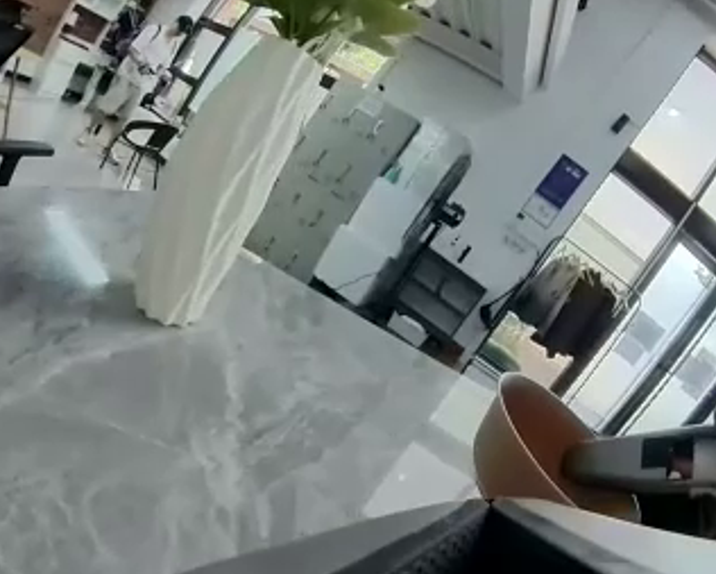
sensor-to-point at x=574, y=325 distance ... 2.45 meters
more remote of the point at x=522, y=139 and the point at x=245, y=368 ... the point at x=522, y=139
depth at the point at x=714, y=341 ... 2.28 meters
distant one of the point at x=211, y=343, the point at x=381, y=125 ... the point at x=381, y=125
